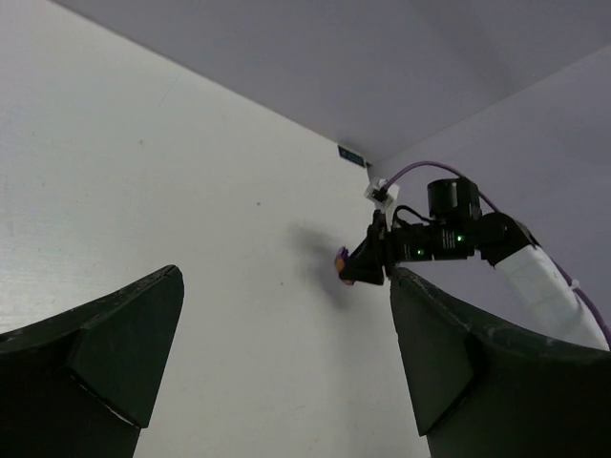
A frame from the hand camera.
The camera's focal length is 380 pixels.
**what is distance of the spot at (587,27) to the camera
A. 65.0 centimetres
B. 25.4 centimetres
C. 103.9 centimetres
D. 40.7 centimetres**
A. 65.0 centimetres

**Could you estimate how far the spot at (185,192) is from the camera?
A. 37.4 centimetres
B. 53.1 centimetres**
B. 53.1 centimetres

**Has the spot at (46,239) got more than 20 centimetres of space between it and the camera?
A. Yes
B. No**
A. Yes

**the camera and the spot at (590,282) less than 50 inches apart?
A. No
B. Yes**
B. Yes

